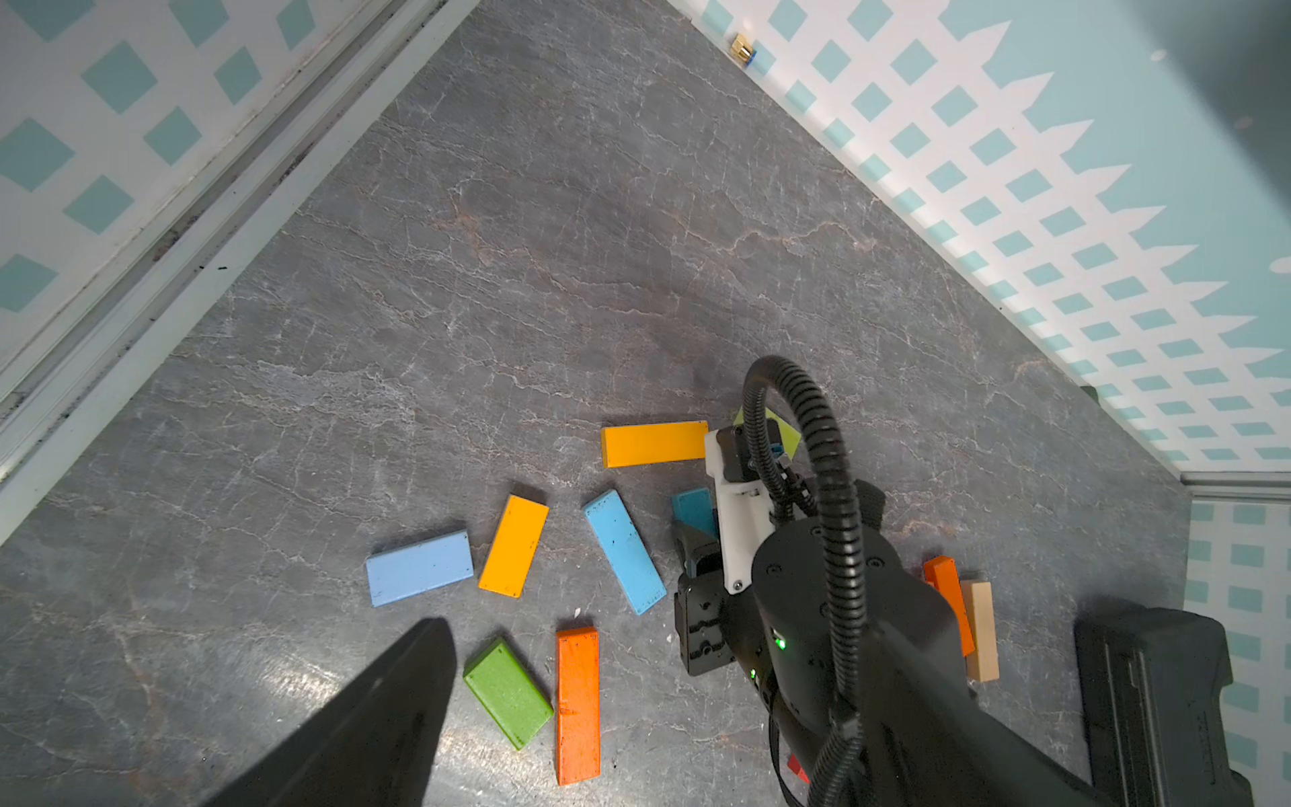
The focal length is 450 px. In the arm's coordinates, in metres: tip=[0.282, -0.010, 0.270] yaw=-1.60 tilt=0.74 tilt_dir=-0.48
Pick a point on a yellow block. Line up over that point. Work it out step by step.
Yellow block: at (522, 522)
Spot straight below the gripper: (522, 531)
Error right in the picture ≈ 0.000 m
Error up in the picture ≈ 0.005 m
Picture right, in the arm's axes = (cos(yaw), sin(yaw)) = (cos(-1.60), sin(-1.60)) = (-0.029, -1.000)
Picture up, in the arm's axes = (-sin(yaw), cos(yaw)) = (1.000, -0.029)
Move = error right * picture right + error up * picture up = 0.000 * (-0.029, -1.000) + 0.005 * (1.000, -0.029) = (0.005, 0.000) m
Target = tip + move = (0.282, -0.010) + (0.005, 0.000) = (0.287, -0.010) m
Distance to move = sqrt(0.005^2 + 0.000^2) = 0.005 m
Lined up before moving (within 0.02 m)? 0.005 < 0.02, so yes
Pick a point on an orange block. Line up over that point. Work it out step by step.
Orange block: at (575, 643)
Spot straight below the gripper: (522, 531)
Error right in the picture ≈ 0.041 m
Error up in the picture ≈ -0.074 m
Picture right, in the arm's axes = (cos(yaw), sin(yaw)) = (cos(-1.60), sin(-1.60)) = (-0.029, -1.000)
Picture up, in the arm's axes = (-sin(yaw), cos(yaw)) = (1.000, -0.029)
Move = error right * picture right + error up * picture up = 0.041 * (-0.029, -1.000) + (-0.074) * (1.000, -0.029) = (-0.075, -0.039) m
Target = tip + move = (0.282, -0.010) + (-0.075, -0.039) = (0.207, -0.049) m
Distance to move = sqrt((-0.075)^2 + (-0.039)^2) = 0.085 m
Lined up before moving (within 0.02 m)? 0.085 >= 0.02, so no
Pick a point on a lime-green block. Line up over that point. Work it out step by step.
Lime-green block: at (495, 676)
Spot straight below the gripper: (522, 531)
Error right in the picture ≈ -0.012 m
Error up in the picture ≈ -0.087 m
Picture right, in the arm's axes = (cos(yaw), sin(yaw)) = (cos(-1.60), sin(-1.60)) = (-0.029, -1.000)
Picture up, in the arm's axes = (-sin(yaw), cos(yaw)) = (1.000, -0.029)
Move = error right * picture right + error up * picture up = -0.012 * (-0.029, -1.000) + (-0.087) * (1.000, -0.029) = (-0.087, 0.015) m
Target = tip + move = (0.282, -0.010) + (-0.087, 0.015) = (0.195, 0.005) m
Distance to move = sqrt((-0.087)^2 + 0.015^2) = 0.088 m
Lined up before moving (within 0.02 m)? 0.088 >= 0.02, so no
